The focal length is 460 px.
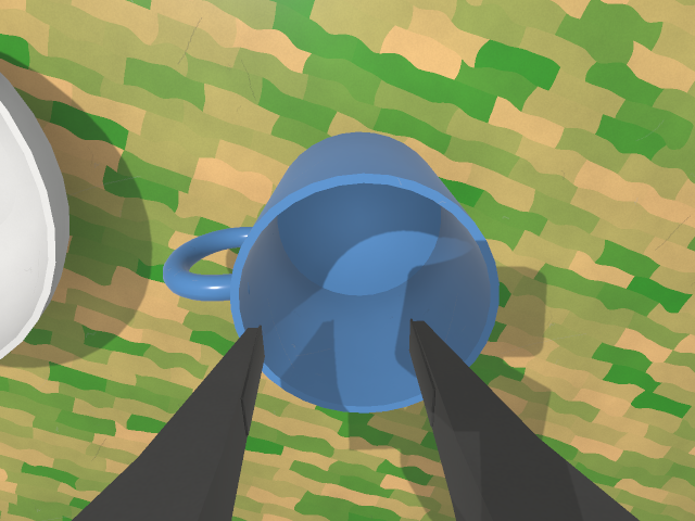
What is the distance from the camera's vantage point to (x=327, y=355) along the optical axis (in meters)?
0.201

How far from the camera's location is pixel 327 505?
328 mm

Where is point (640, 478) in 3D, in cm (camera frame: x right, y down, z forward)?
(20.0, 14.9, 31.7)

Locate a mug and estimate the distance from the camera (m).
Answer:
(352,274), 0.254 m

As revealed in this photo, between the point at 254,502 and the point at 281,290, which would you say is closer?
the point at 281,290

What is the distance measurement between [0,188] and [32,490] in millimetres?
219

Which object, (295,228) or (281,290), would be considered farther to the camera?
(295,228)

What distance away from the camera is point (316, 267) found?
0.828ft

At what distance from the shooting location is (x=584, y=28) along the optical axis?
21.0 cm

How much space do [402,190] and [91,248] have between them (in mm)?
170

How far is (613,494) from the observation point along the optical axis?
32.3 cm

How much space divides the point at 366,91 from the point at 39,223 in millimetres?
178

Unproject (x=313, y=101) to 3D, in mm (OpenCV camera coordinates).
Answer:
(-16, -76, 223)

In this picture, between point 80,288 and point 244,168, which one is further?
point 80,288

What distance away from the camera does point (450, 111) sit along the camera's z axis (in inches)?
8.84

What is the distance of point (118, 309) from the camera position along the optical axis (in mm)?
268

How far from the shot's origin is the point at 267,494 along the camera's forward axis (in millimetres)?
324

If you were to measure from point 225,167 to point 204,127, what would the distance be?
0.070ft
